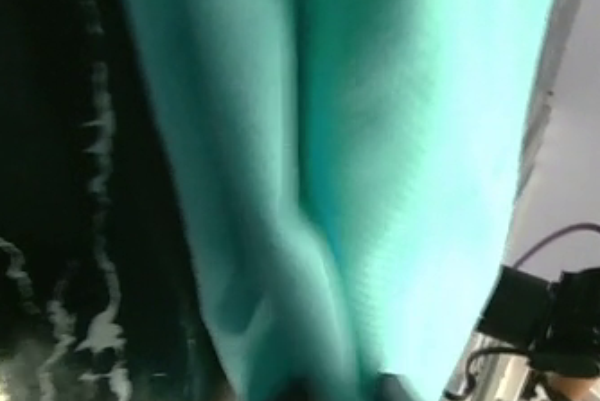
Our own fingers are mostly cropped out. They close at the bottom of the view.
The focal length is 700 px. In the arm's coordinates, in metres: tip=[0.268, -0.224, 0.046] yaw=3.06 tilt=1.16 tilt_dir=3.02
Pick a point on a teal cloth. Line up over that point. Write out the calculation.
Teal cloth: at (356, 92)
Spot straight below the gripper: (192, 323)
Error right in the image ≈ 0.021 m
Error up in the image ≈ 0.058 m
Image right, in the arm's axes = (cos(yaw), sin(yaw)) = (cos(3.06), sin(3.06)) = (-0.997, 0.082)
Image up, in the arm's axes = (-sin(yaw), cos(yaw)) = (-0.082, -0.997)
Move = error right * image right + error up * image up = 0.021 * (-0.997, 0.082) + 0.058 * (-0.082, -0.997) = (-0.026, -0.056) m
Target = tip + move = (0.268, -0.224) + (-0.026, -0.056) = (0.242, -0.280) m
Length of the move = sqrt((-0.026)^2 + (-0.056)^2) = 0.062 m
Lined up before the move (within 0.02 m)? 0.062 >= 0.02, so no
